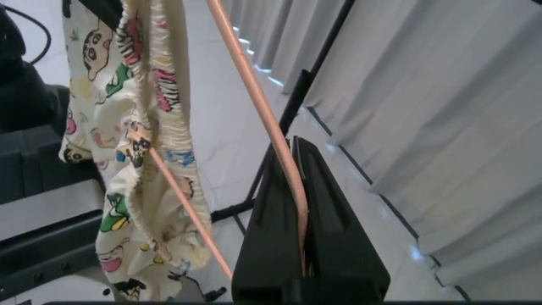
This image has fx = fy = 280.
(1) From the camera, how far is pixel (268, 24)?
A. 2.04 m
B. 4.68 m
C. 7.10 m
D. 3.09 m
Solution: A.
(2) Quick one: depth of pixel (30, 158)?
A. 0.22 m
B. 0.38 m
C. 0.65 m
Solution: B.
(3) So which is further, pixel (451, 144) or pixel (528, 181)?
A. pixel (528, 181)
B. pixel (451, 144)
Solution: B.
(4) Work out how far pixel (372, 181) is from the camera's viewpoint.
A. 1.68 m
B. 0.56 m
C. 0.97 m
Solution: A.
